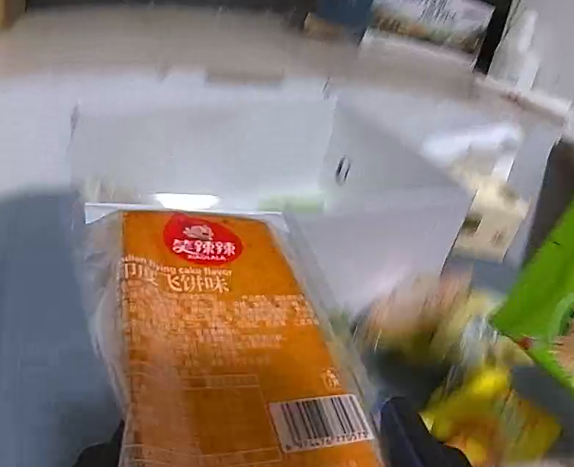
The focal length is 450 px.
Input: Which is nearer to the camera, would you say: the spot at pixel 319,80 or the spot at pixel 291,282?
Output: The spot at pixel 291,282
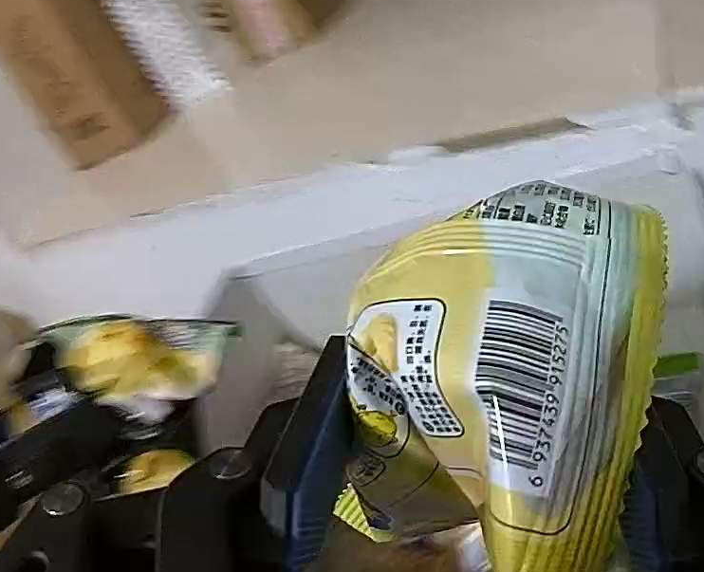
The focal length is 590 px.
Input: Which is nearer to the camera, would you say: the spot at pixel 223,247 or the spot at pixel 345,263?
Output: The spot at pixel 345,263
